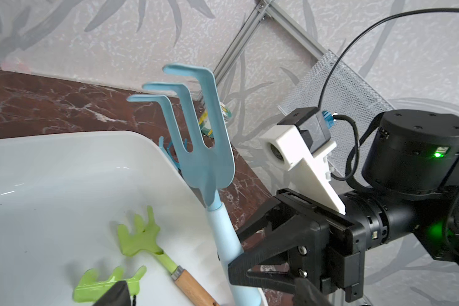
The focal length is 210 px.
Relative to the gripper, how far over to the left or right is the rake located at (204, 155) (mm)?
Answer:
6 millimeters left
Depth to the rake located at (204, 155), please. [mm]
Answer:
~166 millimeters
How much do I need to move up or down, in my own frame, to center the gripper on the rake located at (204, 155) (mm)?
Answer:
24 millimeters up
